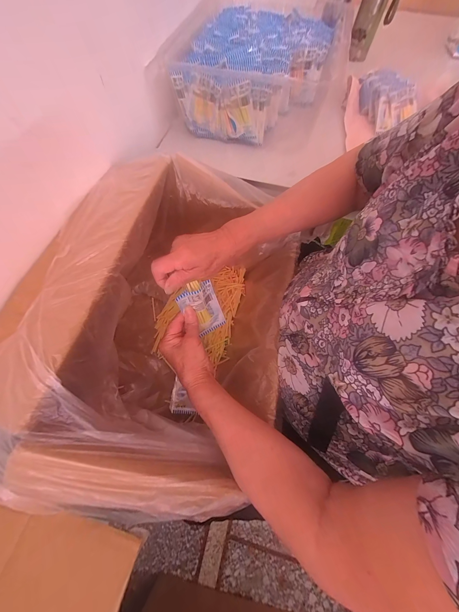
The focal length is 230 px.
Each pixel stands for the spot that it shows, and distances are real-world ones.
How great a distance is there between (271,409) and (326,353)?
127 mm

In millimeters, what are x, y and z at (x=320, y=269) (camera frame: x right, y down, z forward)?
(125, -50, 317)

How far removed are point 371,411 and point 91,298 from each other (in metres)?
0.29

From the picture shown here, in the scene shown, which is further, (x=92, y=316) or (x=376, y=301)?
(x=92, y=316)

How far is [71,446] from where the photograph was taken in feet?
0.70

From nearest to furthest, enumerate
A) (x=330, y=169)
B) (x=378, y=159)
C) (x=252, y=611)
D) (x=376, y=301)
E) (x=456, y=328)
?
(x=456, y=328) < (x=376, y=301) < (x=378, y=159) < (x=330, y=169) < (x=252, y=611)

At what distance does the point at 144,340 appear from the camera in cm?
50.8

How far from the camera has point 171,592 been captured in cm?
78.7

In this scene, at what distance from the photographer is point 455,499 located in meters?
0.14

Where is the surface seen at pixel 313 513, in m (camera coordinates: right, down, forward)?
(0.074, 0.184, 0.204)

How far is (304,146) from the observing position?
1.997 ft

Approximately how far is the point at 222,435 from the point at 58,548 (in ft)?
0.68

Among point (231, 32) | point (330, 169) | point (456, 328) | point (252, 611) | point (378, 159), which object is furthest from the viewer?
point (252, 611)

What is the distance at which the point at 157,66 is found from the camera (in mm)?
446

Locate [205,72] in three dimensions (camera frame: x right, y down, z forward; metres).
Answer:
(-0.044, -0.427, 0.421)

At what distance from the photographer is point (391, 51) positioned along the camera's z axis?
3.022ft

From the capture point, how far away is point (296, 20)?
568 millimetres

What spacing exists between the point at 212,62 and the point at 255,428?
2.226 feet

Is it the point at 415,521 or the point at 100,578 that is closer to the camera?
the point at 415,521

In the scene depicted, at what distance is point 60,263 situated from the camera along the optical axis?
0.927 feet

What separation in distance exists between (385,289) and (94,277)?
291mm

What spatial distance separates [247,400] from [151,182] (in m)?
0.35
